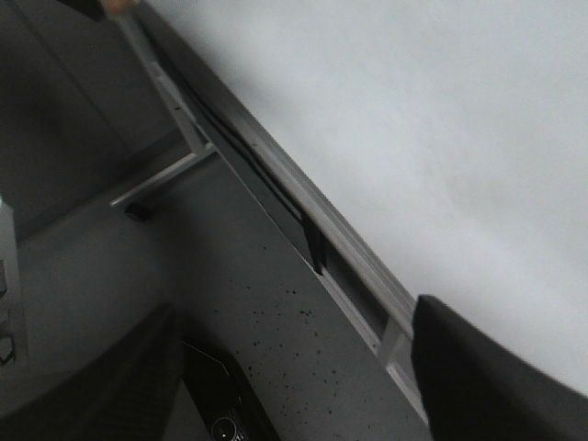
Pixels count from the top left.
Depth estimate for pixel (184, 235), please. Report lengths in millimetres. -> It's 1247 millimetres away.
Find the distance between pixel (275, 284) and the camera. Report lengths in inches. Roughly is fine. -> Its depth is about 46 inches.
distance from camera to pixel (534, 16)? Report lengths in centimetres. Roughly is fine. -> Around 21 centimetres.
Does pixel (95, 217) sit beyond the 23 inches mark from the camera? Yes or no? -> yes
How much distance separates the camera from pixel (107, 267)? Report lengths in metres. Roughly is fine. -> It's about 1.23 metres away.
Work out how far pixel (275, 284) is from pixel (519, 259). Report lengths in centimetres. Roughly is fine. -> roughly 96 centimetres
